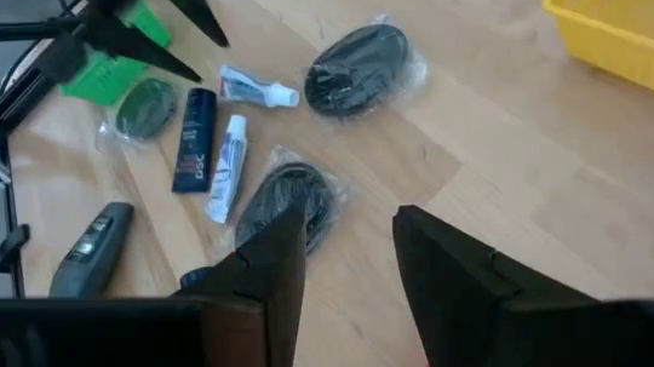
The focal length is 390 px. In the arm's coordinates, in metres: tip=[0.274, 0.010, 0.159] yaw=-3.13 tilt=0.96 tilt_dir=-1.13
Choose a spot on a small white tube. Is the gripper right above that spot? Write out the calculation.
Small white tube: at (227, 177)
Going straight down, the gripper lands at: (468, 293)
Error right in the image ~ -0.177 m
Error up in the image ~ 0.103 m
Image right, in the arm's axes = (cos(yaw), sin(yaw)) = (cos(-3.13), sin(-3.13)) = (-1.000, -0.012)
Image up, in the arm's axes = (-sin(yaw), cos(yaw)) = (0.012, -1.000)
Move = error right * image right + error up * image up = -0.177 * (-1.000, -0.012) + 0.103 * (0.012, -1.000) = (0.178, -0.101) m
Target = tip + move = (0.274, 0.010) + (0.178, -0.101) = (0.452, -0.091) m
Length of the move = sqrt(0.178**2 + (-0.101)**2) = 0.205 m
Lined up (within 0.02 m)? 0.205 >= 0.02, so no
